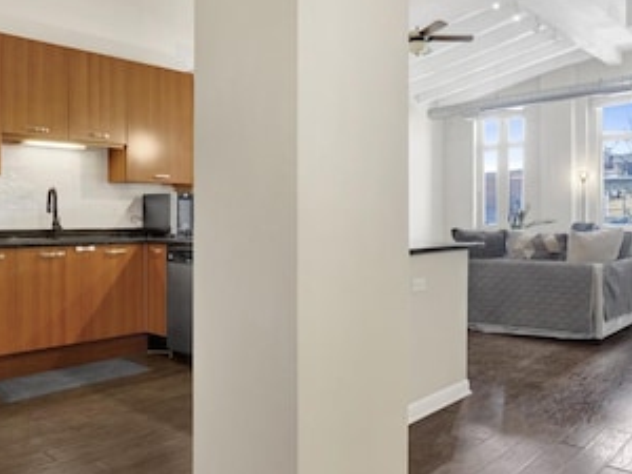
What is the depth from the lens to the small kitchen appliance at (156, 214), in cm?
493.8
